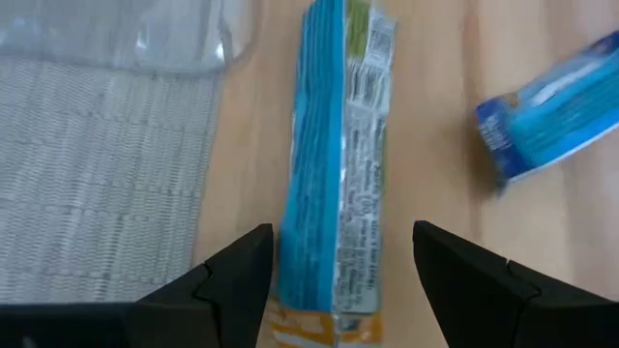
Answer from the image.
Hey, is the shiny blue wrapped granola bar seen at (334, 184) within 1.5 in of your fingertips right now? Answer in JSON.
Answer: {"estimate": true}
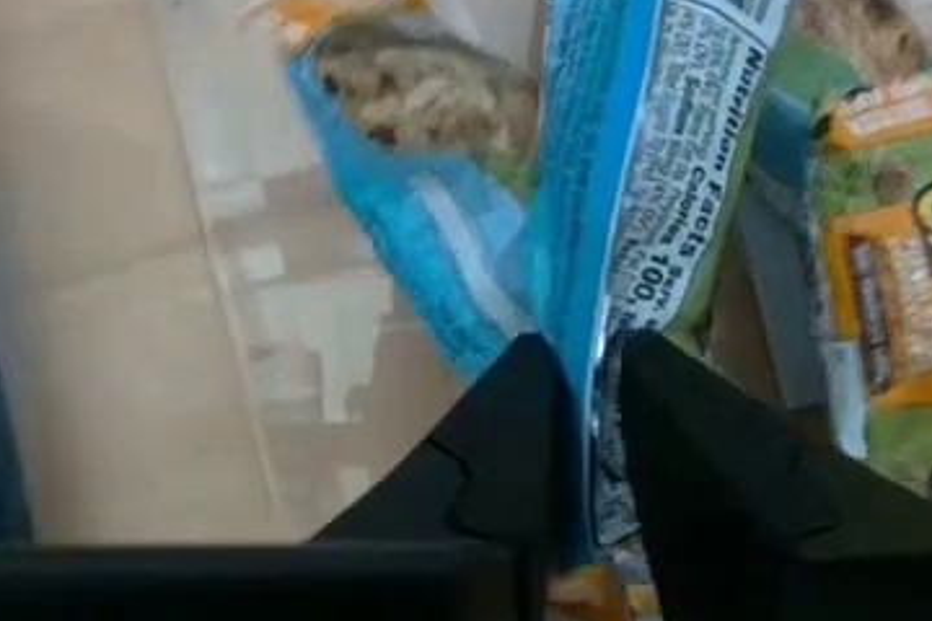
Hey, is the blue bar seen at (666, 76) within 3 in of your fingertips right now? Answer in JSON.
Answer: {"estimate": true}
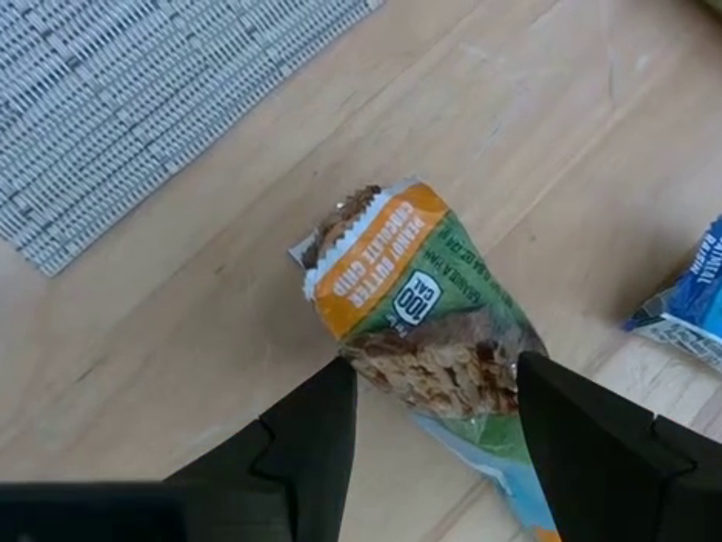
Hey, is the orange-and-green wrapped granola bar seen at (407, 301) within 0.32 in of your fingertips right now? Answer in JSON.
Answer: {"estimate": false}
